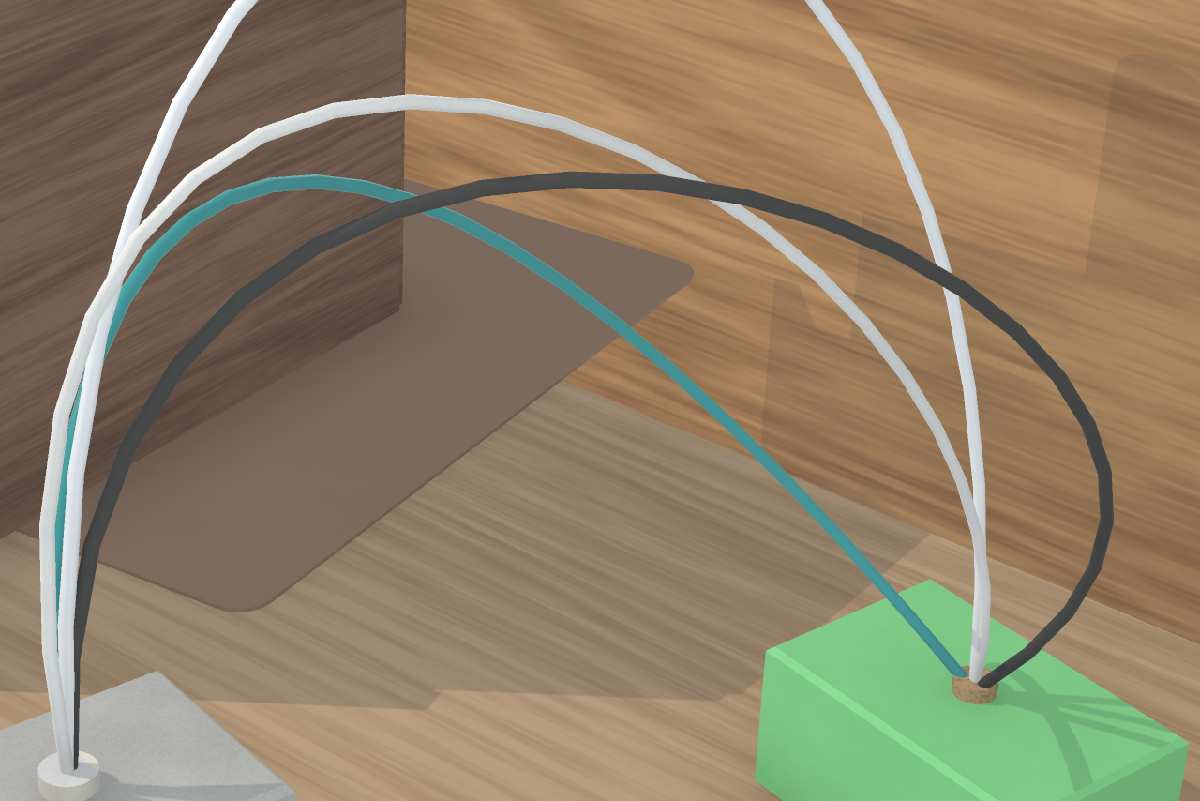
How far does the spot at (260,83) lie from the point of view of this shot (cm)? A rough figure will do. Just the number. 112
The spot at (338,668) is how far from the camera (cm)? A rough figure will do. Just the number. 101
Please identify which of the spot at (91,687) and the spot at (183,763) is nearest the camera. spot at (183,763)
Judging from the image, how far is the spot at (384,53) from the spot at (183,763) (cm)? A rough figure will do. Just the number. 54
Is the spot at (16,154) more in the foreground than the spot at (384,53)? Yes.
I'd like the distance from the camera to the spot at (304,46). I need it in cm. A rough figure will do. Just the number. 113
